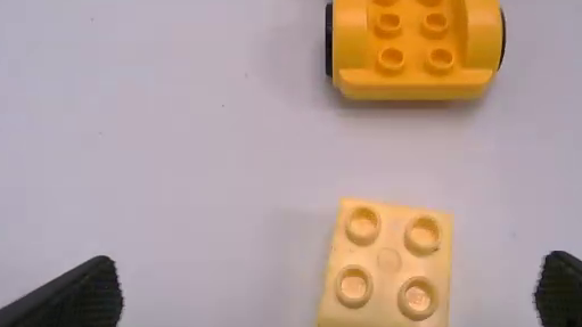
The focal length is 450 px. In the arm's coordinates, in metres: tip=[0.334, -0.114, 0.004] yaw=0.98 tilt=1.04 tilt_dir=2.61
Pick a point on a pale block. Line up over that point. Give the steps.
Pale block: at (386, 296)
Where the gripper would land: (333, 287)
Offset right in the image ≈ 0.012 m
Offset up in the image ≈ -0.002 m
Image right, in the arm's axes = (cos(yaw), sin(yaw)) = (cos(0.98), sin(0.98)) = (0.557, 0.830)
Image up, in the arm's axes = (-sin(yaw), cos(yaw)) = (-0.830, 0.557)
Move = offset right × image right + offset up × image up = 0.012 × (0.557, 0.830) + (-0.002) × (-0.830, 0.557) = (0.008, 0.009) m
Target = tip + move = (0.334, -0.114) + (0.008, 0.009) = (0.342, -0.105) m
Length of the move = √(0.008² + 0.009²) = 0.012 m
Lined up before the move (within 0.02 m)? 0.012 < 0.02, so yes
